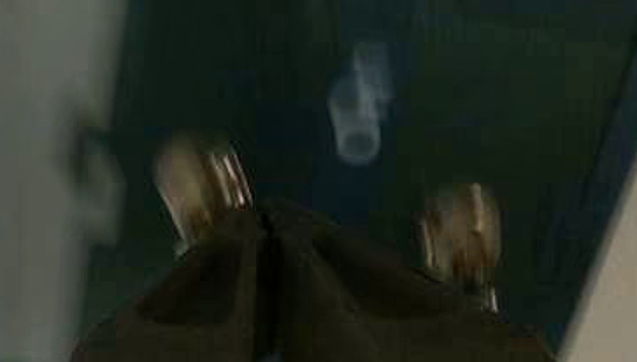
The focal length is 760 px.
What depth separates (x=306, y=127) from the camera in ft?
0.478

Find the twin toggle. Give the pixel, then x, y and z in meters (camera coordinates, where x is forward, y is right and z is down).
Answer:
[460,231], at (0.158, 0.028, 0.010)

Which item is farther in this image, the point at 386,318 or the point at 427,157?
the point at 427,157

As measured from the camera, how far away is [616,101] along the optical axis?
0.507 ft

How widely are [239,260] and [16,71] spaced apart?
0.192ft

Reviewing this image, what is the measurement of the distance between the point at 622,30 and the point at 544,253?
0.048 metres

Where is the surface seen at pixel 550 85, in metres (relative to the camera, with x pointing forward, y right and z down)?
(0.151, 0.043, -0.019)

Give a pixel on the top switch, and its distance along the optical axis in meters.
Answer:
[199, 183], 0.144 meters

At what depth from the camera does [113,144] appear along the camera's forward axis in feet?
0.466

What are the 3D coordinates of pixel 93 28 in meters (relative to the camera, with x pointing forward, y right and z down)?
(0.133, -0.041, -0.028)

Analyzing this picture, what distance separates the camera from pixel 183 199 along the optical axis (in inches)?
5.71

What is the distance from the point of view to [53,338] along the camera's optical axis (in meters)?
0.157

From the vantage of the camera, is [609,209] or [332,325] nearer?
[332,325]

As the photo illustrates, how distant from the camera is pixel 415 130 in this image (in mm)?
149

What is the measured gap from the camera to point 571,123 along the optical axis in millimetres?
155

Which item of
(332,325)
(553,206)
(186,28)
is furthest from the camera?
(553,206)

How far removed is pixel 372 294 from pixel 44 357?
90 mm

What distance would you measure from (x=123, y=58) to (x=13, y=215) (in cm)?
3.9

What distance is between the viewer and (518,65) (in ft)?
0.485
